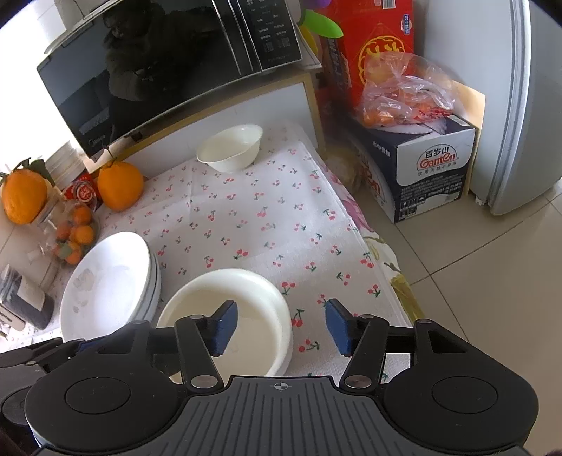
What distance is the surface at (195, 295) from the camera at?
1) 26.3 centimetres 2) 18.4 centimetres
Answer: 2
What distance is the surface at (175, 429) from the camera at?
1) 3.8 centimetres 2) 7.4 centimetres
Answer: 1
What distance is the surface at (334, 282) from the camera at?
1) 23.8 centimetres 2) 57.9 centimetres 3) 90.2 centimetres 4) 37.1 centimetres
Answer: 1
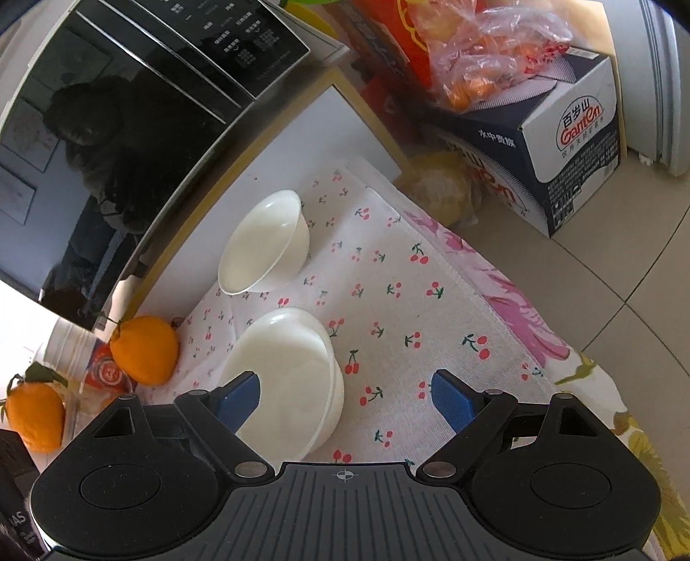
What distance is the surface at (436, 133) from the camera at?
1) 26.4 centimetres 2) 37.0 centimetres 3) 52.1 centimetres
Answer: 3
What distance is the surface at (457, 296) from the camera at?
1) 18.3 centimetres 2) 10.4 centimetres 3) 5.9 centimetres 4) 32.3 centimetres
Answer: 1
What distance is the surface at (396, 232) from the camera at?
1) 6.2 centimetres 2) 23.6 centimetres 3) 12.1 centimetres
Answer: 2
